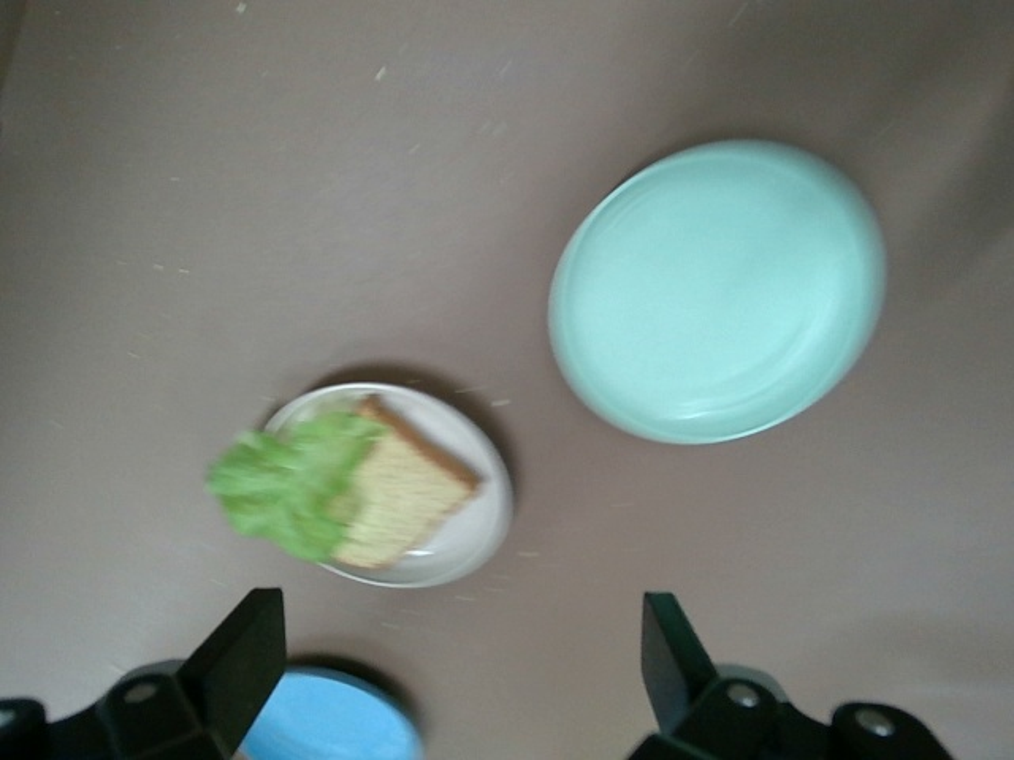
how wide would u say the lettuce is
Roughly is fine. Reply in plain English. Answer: roughly 113 mm
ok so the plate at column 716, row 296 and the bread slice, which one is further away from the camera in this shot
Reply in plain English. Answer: The bread slice is the more distant one.
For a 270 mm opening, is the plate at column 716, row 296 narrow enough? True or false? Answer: True.
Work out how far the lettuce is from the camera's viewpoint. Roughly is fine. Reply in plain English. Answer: Estimated at 486 mm.
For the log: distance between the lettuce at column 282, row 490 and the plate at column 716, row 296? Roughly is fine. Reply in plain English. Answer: Looks like 358 mm.
